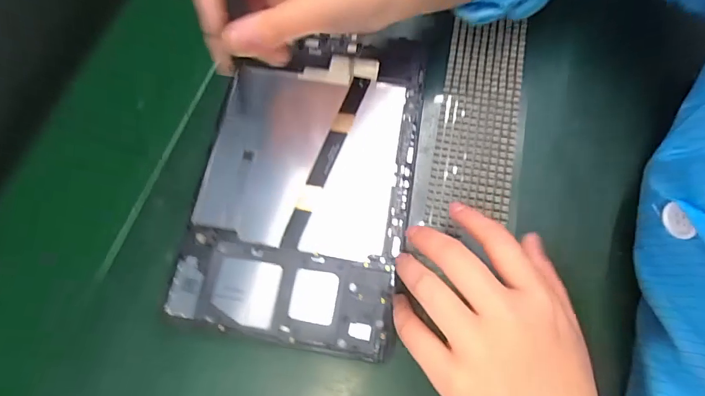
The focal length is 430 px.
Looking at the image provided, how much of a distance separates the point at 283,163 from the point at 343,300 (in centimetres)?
10.7

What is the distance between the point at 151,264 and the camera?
0.299 metres

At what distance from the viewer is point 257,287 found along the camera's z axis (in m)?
0.279

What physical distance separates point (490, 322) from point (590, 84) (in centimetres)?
26.2

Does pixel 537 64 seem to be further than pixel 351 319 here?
Yes

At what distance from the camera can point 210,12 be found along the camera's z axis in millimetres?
227

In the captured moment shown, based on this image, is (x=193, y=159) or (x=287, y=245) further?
(x=193, y=159)

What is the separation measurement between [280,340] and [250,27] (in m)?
0.186

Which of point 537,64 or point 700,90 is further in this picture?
point 537,64

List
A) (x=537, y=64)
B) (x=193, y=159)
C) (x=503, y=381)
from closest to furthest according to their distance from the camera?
(x=503, y=381) → (x=193, y=159) → (x=537, y=64)

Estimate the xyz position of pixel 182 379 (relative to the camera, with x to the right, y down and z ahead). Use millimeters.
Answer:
(-108, 115, 271)

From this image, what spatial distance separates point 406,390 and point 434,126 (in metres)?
0.187

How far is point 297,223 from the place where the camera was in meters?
0.293

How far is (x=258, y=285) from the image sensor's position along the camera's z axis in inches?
11.01

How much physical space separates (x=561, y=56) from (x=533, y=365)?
10.90 inches

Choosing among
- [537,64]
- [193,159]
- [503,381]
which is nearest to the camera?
[503,381]

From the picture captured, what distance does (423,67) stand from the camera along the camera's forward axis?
0.335m

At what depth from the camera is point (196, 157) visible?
0.321 m

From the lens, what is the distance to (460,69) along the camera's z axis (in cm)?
33.5

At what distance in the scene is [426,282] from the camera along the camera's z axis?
0.225 meters

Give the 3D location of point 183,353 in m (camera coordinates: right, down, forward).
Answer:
(-0.108, 0.100, 0.273)

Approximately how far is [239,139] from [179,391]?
0.174 m

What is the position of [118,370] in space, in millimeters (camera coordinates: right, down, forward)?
(-153, 112, 278)
